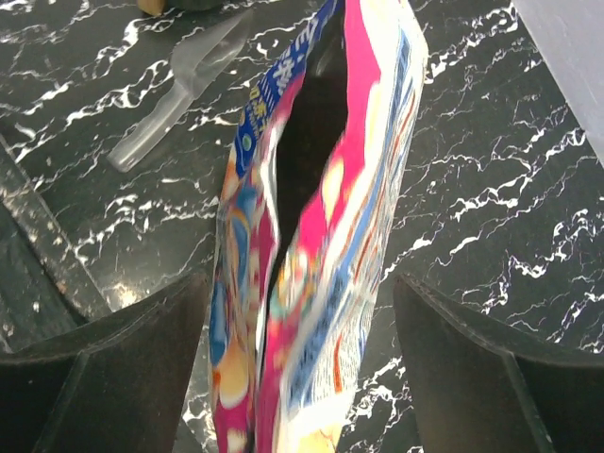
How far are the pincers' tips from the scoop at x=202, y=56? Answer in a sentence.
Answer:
From the end effector fingertips to the scoop at x=202, y=56 it is 34.2cm.
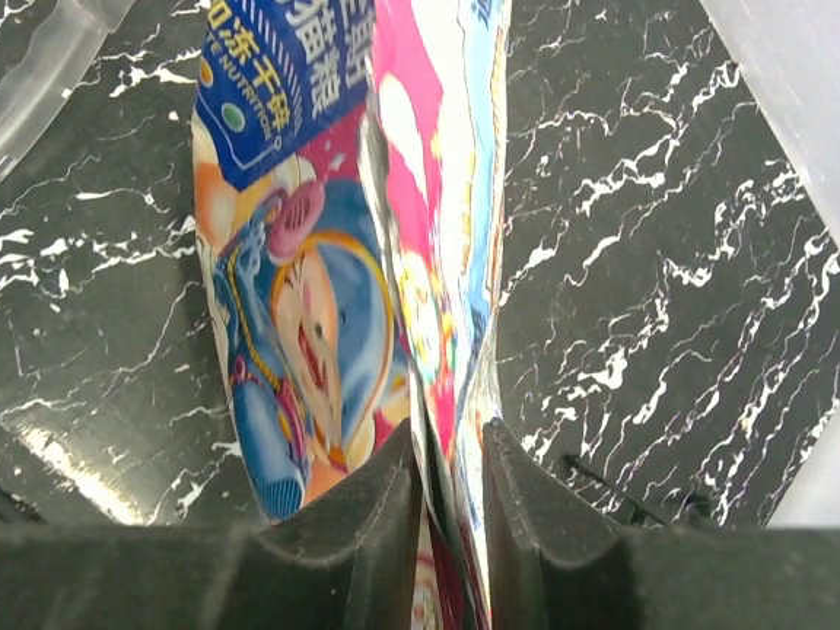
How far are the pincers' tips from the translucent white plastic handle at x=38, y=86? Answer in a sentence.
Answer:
From the end effector fingertips to the translucent white plastic handle at x=38, y=86 it is 34.3cm.
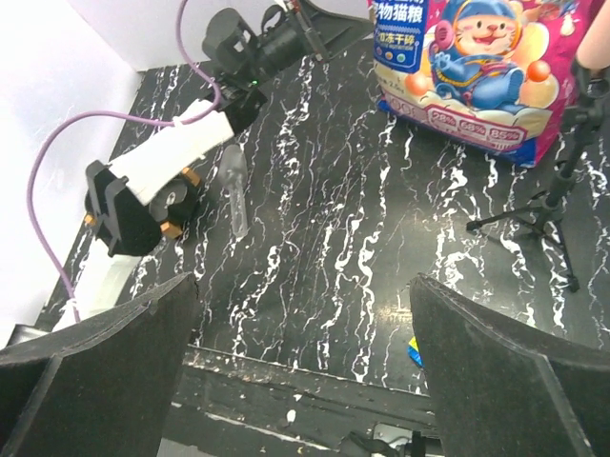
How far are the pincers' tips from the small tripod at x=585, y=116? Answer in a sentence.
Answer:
From the end effector fingertips to the small tripod at x=585, y=116 it is 32.9cm.
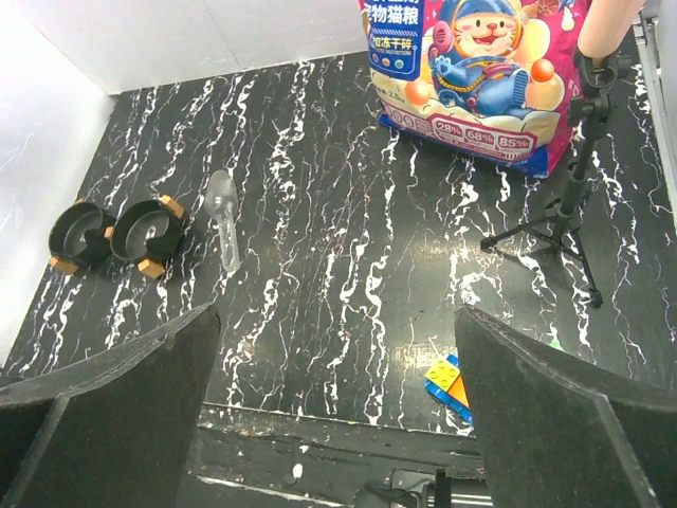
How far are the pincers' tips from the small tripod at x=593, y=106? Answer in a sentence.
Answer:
From the end effector fingertips to the small tripod at x=593, y=106 it is 31.8cm.
